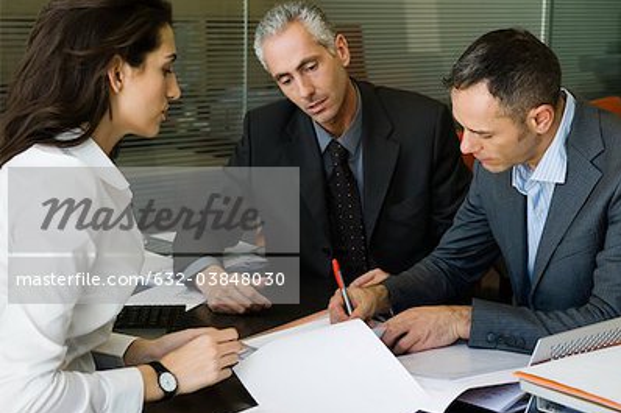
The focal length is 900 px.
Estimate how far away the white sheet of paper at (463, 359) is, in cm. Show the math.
Opposite edges: (412, 375), (528, 355)
True size ≈ 21.5 cm
Size in the image = sqrt((528 - 412)^2 + (375 - 355)^2) = 118 px
Depth = focal length * true size / size in the image = 900 * 21.5 / 118 = 164.0 cm
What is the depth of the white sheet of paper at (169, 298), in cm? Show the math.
Opposite edges: (132, 296), (204, 300)
True size ≈ 17.1 cm
Size in the image = sqrt((204 - 132)^2 + (300 - 296)^2) = 72 px
Depth = focal length * true size / size in the image = 900 * 17.1 / 72 = 213.8 cm
